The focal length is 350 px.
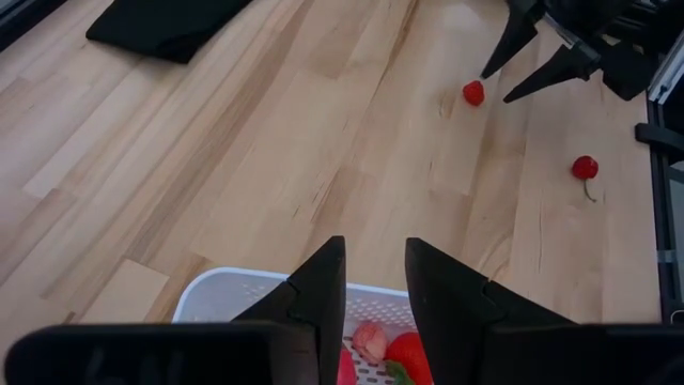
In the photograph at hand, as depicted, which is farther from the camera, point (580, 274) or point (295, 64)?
point (295, 64)

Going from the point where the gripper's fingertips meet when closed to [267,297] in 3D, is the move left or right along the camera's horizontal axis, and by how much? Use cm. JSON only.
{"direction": "left", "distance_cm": 2.5}

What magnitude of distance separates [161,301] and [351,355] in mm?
158

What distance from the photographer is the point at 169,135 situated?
0.349 meters

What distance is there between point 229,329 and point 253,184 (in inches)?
12.23

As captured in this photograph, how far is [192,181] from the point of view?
329 millimetres

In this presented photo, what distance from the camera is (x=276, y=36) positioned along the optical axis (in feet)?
1.408

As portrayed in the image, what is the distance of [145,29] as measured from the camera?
15.15 inches

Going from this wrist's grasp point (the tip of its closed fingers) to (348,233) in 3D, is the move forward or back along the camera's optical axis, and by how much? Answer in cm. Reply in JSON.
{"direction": "forward", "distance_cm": 21.4}

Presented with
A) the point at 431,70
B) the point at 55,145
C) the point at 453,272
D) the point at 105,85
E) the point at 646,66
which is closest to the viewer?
the point at 453,272

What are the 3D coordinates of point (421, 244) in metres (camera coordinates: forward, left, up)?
(0.100, -0.022, -0.014)

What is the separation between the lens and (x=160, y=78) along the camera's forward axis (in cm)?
38.0

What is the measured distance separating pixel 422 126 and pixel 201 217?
25.2cm

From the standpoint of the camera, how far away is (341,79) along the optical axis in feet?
1.343

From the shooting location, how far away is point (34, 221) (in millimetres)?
294

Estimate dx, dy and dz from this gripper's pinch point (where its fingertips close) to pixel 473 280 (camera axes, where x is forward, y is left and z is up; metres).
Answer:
(-0.035, -0.018, 0.001)

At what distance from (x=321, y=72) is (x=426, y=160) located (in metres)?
0.165

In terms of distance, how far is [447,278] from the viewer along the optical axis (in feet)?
0.250

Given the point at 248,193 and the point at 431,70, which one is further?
the point at 431,70

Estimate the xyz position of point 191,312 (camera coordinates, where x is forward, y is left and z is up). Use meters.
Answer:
(0.208, 0.092, -0.070)

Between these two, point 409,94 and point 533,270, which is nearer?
point 533,270

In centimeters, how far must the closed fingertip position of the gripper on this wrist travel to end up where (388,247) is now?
21.6

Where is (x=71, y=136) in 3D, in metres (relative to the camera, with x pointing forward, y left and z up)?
(0.335, 0.268, 0.058)

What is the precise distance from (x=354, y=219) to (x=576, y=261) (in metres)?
0.224

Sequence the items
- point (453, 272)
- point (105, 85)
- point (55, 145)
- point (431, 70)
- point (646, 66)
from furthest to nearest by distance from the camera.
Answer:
1. point (431, 70)
2. point (105, 85)
3. point (55, 145)
4. point (646, 66)
5. point (453, 272)

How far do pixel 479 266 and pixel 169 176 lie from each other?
1.001ft

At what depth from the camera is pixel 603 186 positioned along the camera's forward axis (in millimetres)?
384
